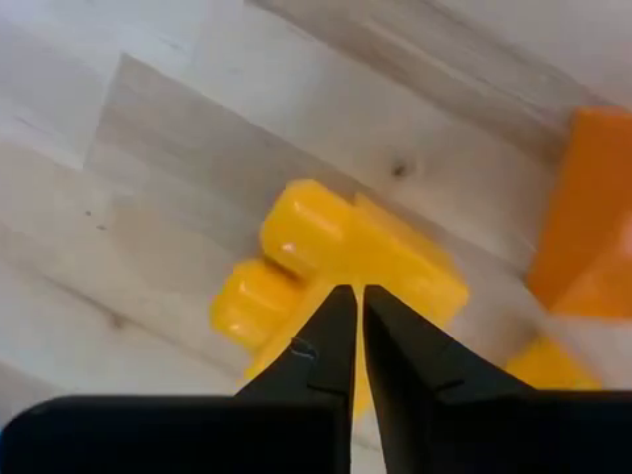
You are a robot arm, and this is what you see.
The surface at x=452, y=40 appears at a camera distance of 13 centimetres.
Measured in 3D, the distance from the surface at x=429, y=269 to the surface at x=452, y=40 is 7 centimetres.
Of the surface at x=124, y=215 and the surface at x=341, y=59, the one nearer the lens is the surface at x=341, y=59.
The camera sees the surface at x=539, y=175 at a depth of 14 centimetres.
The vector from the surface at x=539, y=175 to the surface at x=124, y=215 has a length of 14 centimetres.
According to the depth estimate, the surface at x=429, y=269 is 13 centimetres from the camera.
